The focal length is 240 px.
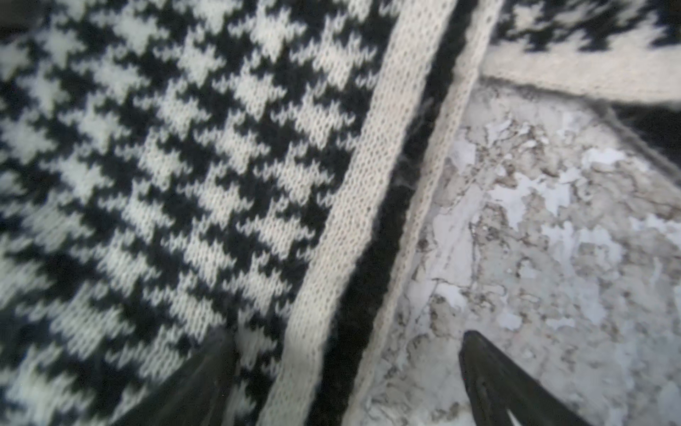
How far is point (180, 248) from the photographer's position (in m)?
0.10

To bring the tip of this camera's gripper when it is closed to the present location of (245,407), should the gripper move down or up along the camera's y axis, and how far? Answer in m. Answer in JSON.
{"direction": "down", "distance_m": 0.025}

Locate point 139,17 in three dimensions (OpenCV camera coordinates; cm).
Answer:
(-8.5, -7.5, 9.9)

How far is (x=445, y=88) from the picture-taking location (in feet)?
0.33

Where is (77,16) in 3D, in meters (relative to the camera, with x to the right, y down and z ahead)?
(-0.108, -0.074, 0.097)

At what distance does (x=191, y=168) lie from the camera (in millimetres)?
98

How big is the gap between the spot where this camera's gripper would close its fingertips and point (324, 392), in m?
0.02

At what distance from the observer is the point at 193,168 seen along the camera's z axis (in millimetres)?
98

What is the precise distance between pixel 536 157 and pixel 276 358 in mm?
142

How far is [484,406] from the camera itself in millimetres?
84

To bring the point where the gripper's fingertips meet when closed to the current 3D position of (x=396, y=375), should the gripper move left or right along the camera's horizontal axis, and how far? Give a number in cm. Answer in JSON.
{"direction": "right", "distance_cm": 2.3}

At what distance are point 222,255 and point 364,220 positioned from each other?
0.199 ft

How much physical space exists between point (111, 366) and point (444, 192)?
157 millimetres

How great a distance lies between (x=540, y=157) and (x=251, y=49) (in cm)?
13.5

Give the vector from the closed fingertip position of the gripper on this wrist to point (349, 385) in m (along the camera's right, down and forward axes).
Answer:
(0.002, 0.017, 0.005)

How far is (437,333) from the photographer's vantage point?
10.6cm

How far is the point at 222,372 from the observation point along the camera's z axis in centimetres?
8.8

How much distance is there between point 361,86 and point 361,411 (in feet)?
0.42

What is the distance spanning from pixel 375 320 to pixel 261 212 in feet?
0.21

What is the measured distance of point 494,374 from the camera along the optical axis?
77mm

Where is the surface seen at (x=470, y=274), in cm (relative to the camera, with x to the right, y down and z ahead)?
(5.8, 2.6, 10.7)

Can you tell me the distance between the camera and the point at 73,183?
0.319 ft
